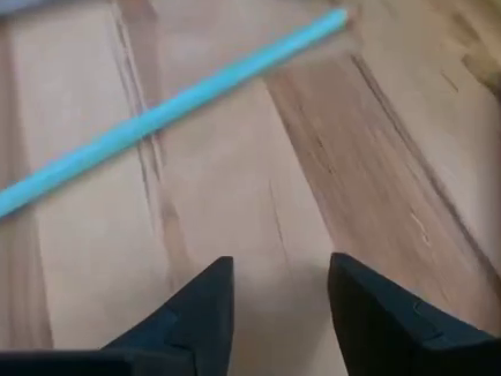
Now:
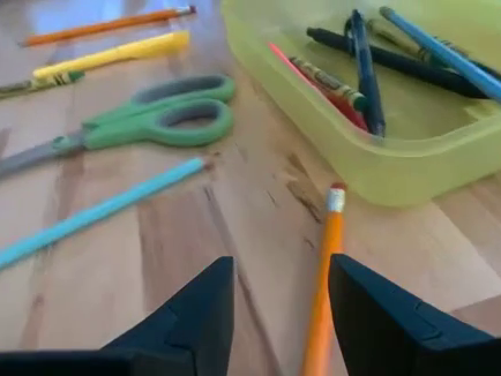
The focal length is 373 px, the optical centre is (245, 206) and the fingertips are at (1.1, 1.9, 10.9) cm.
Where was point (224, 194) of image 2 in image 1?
[381, 67]
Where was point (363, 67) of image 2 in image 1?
out of view
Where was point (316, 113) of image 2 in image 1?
out of view
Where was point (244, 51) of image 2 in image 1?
out of view
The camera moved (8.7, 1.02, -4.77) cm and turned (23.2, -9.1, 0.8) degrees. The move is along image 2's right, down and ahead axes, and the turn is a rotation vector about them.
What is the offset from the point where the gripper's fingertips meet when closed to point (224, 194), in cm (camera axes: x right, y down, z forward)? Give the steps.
Match in image 1: (381, 67)
Lens distortion: small
Without the rotation = (381, 67) rotated by (-23.2, 9.1, -0.8) degrees = (441, 218)
Disparity in x = 441 - 224 = 217 px
Pixels from centre = 441 - 245 = 196 px
Depth = (focal length * move right - pixels from centre * move ahead) / disparity = (373 * 8.7 - 196 * (-4.77)) / 217 = (3245.1 - (-934.92)) / 217 = 4180.02 / 217 = 19.3 cm
Right of the camera = (x - centre x) * depth / focal length = (224 - 245) * 19.3 / 373 = -1.1 cm
Down from the camera = (y - centre y) * depth / focal length = (194 - 206) * 19.3 / 373 = -0.6 cm
From the fingertips = (right, down, depth) - fingertips = (-1.1, -0.6, 19.3) - (1.1, 1.9, 10.9) = (-2.2, -2.5, 8.4) cm
Between the fingers? no
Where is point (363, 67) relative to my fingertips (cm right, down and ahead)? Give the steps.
Match in image 1: out of view, so can't triangulate
Depth ~ 22.3 cm
Right of the camera = (x - centre x) * depth / focal length = (363 - 245) * 22.3 / 373 = 7.1 cm
Down from the camera = (y - centre y) * depth / focal length = (67 - 206) * 22.3 / 373 = -8.3 cm
From the fingertips = (right, down, depth) - fingertips = (7.1, -8.3, 22.3) - (1.1, 1.9, 10.9) = (6.0, -10.2, 11.4) cm
Between the fingers? no
